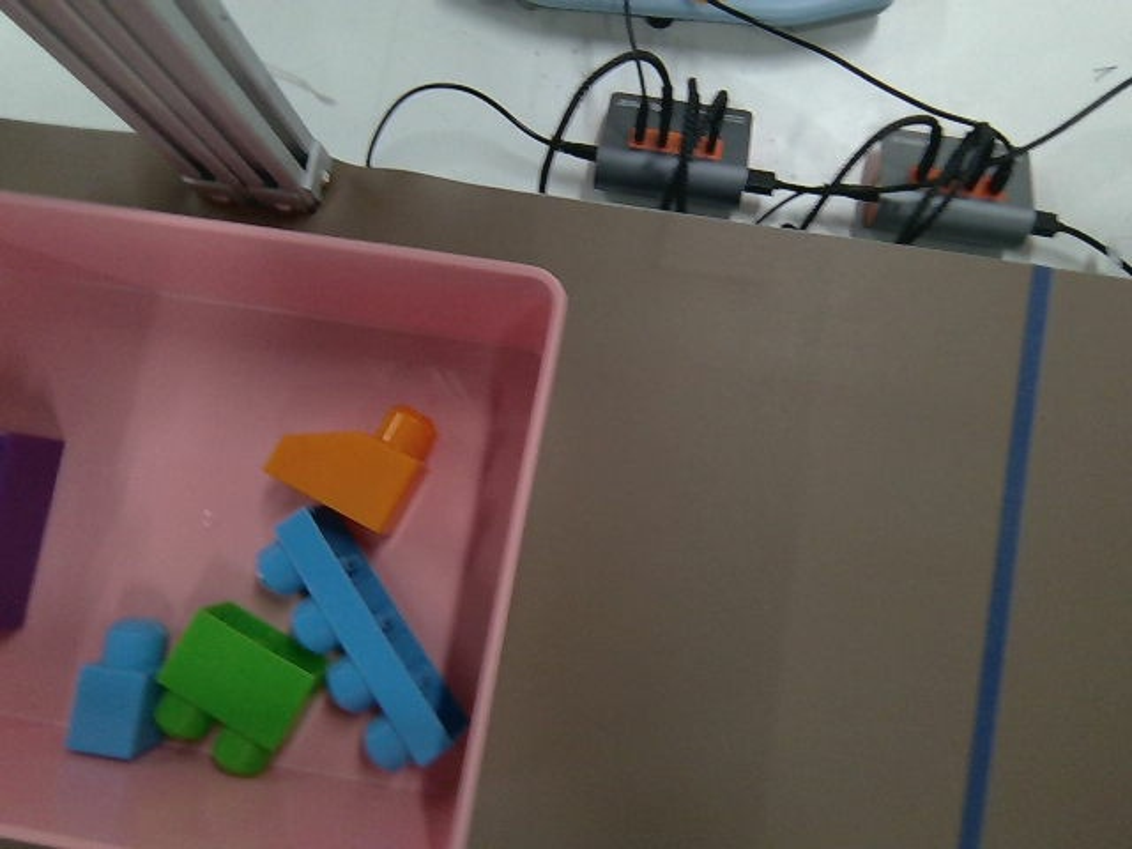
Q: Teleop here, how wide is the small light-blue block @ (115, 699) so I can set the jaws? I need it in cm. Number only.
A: 3.6
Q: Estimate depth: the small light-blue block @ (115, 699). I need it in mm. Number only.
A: 370
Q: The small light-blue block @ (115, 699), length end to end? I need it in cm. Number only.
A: 6.1
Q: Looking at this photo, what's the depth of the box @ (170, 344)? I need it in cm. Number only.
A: 41.9
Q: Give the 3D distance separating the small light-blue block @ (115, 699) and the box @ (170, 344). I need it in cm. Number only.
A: 17.3
